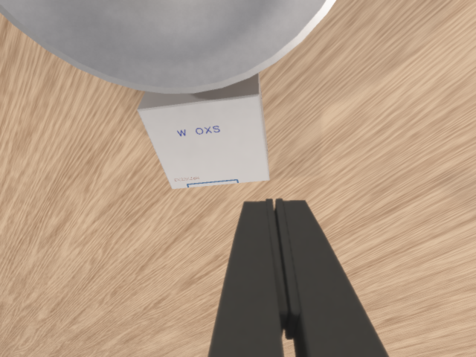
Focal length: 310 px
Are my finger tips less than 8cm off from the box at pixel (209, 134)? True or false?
false
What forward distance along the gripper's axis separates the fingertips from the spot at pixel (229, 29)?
~9.6cm
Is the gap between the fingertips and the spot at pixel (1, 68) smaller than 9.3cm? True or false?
false
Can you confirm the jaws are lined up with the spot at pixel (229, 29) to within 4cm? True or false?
true
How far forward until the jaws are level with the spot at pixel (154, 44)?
~9.5cm
